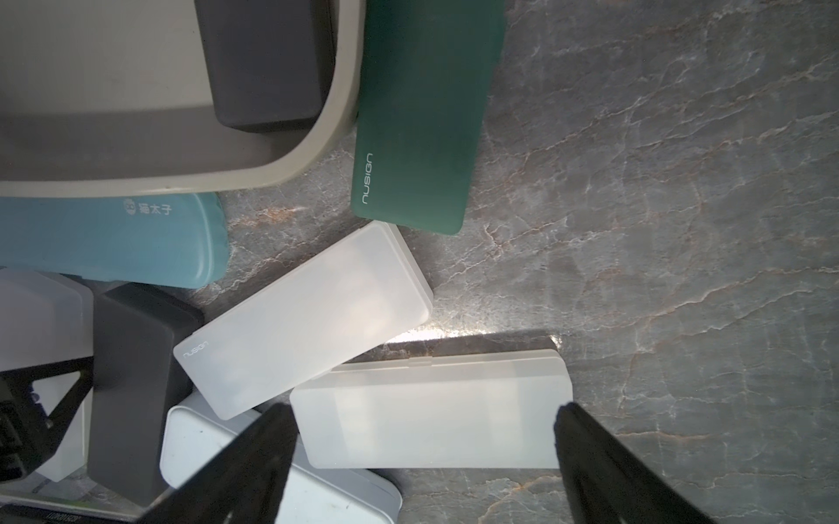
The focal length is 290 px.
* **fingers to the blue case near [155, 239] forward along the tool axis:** 126 millimetres.
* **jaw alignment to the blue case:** Left: 189 millimetres / up: 5 millimetres.
